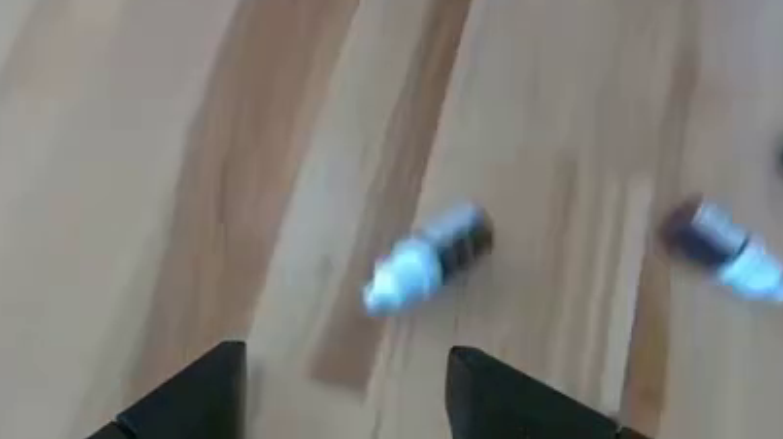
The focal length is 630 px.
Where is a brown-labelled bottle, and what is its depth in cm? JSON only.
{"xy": [706, 239], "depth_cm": 22.5}
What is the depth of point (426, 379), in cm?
21.5
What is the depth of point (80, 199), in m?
0.217
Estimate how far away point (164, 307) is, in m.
0.211
